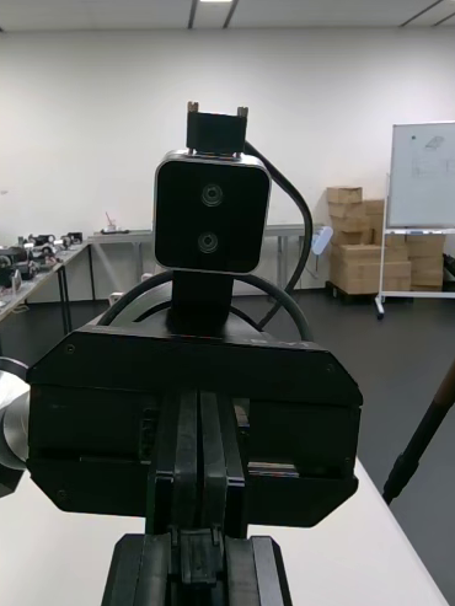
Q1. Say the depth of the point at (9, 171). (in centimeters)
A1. 458.2 centimeters.

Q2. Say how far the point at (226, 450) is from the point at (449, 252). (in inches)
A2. 210.3 inches.

